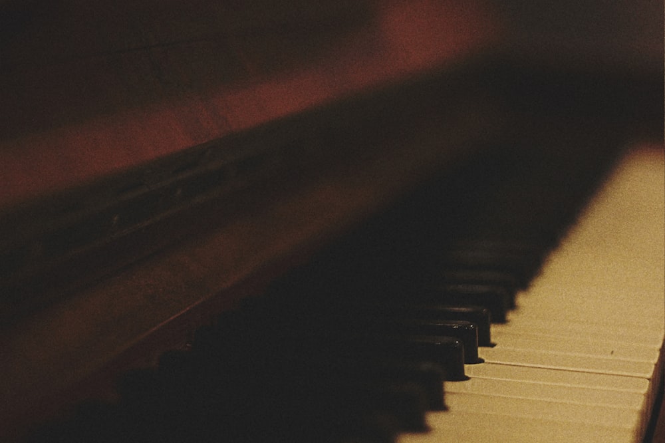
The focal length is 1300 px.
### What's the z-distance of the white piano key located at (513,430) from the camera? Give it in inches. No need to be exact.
11 inches

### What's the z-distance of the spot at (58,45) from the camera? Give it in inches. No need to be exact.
12 inches

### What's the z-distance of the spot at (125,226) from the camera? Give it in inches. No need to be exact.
12 inches

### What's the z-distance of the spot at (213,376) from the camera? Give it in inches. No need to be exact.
12 inches

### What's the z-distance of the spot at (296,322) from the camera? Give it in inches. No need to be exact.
13 inches

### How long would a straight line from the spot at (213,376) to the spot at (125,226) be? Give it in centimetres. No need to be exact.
4 centimetres

